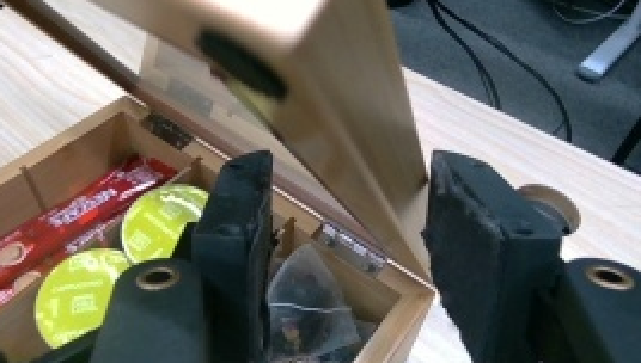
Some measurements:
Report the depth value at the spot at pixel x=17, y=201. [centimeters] 29.2 centimeters
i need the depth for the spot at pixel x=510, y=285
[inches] 2.9 inches
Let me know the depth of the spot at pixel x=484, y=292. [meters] 0.077 meters
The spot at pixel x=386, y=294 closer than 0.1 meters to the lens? no
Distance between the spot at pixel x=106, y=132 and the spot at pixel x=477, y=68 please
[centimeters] 143.7 centimeters
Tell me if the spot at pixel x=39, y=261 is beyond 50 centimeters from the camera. no
